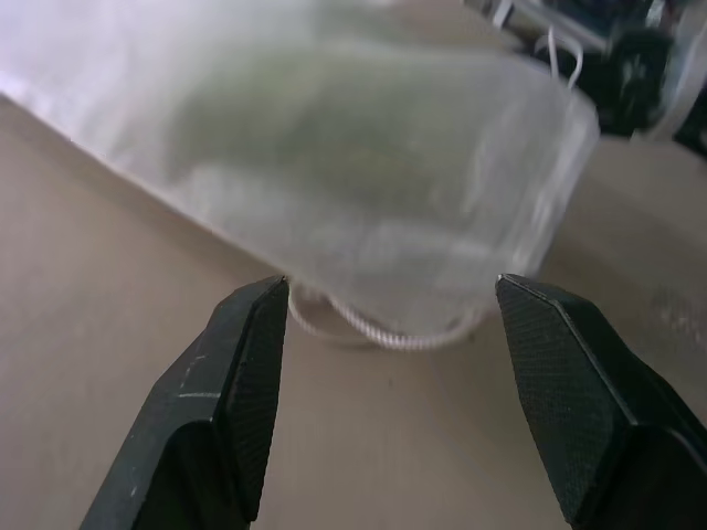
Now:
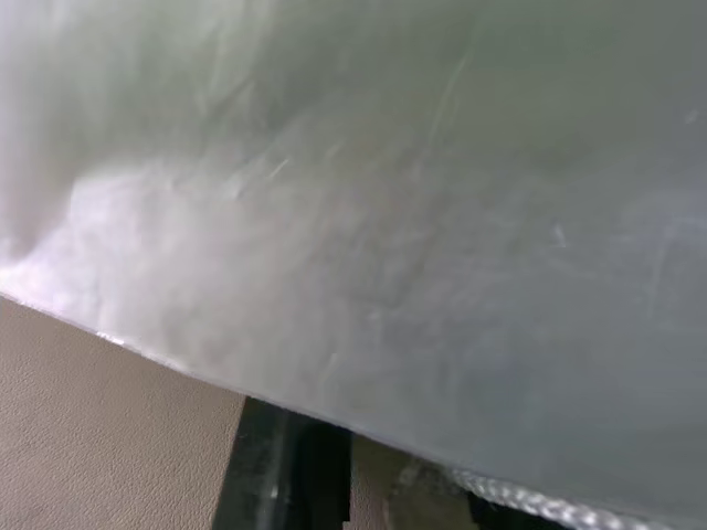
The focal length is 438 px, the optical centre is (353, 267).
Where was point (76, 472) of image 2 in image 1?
[113, 288]
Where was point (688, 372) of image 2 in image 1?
[444, 281]
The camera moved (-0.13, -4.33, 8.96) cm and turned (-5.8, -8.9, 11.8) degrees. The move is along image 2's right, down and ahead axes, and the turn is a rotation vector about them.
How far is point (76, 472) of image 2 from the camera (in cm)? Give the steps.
Same point in image 1: (113, 288)
Lens distortion: small
Without the rotation = (113, 288) rotated by (5.8, 8.9, -11.8) degrees = (200, 282)
Parallax in y = 282 - 472 = -190 px
Pixels from centre = 282 - 267 = 15 px
Depth = (focal length * move down - pixels from centre * move ahead) / parallax = (438 * (-4.33) - 15 * 8.96) / (-190) = (-1896.54 - 134.4) / (-190) = -2030.94 / (-190) = 10.7 cm
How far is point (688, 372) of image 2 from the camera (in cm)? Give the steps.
Same point in image 1: (444, 281)
Lens distortion: small
Without the rotation = (444, 281) rotated by (5.8, 8.9, -11.8) degrees = (514, 209)
Parallax in x = 514 - 688 = -174 px
Pixels from centre = 514 - 353 = 161 px
Depth = (focal length * move right - pixels from centre * move ahead) / parallax = (438 * (-0.13) - 161 * 8.96) / (-174) = (-56.94 - 1442.56) / (-174) = -1499.5 / (-174) = 8.6 cm
